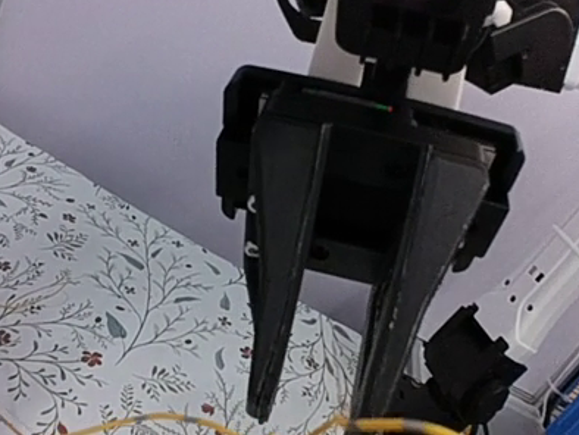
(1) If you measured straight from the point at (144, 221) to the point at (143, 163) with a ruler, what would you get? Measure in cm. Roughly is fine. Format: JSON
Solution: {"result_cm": 10}
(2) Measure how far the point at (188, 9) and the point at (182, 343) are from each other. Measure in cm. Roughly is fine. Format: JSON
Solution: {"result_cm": 40}
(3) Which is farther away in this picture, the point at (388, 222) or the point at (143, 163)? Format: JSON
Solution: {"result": "point at (143, 163)"}
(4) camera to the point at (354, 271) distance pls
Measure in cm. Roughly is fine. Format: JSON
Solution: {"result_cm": 18}
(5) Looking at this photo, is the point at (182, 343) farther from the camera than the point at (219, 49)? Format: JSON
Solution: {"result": false}
